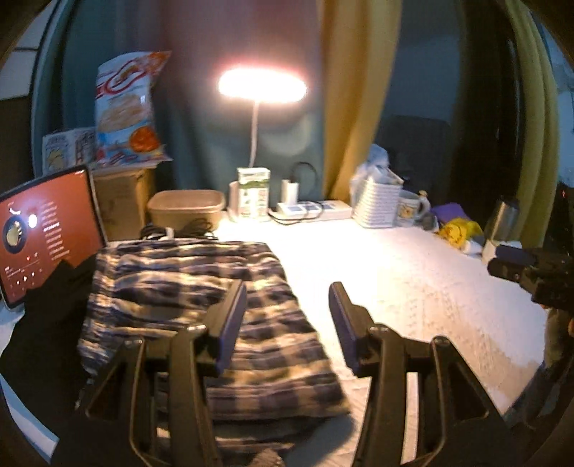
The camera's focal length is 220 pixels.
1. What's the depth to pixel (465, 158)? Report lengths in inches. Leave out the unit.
32.6
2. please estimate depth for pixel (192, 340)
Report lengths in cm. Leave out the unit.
6.9
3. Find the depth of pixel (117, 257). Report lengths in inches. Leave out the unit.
7.7
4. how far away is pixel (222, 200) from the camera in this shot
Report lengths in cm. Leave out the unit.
44.7
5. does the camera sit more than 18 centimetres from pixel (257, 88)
yes
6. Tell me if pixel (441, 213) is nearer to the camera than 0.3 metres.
no
